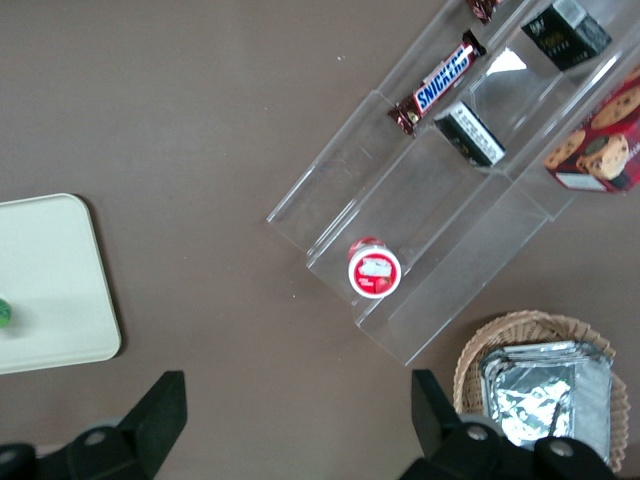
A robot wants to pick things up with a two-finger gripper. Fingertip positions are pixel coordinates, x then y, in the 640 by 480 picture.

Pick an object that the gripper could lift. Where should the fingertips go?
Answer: [[341, 277], [404, 254]]

